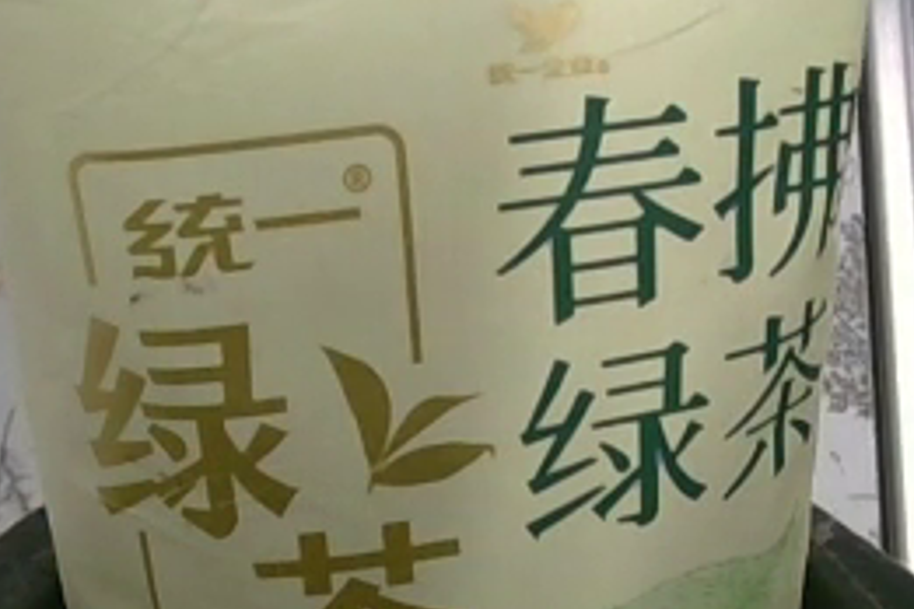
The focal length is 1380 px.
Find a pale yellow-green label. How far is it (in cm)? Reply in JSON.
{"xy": [421, 257], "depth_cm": 8.4}
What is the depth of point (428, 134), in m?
0.082
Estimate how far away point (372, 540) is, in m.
0.090
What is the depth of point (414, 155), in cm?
8.2
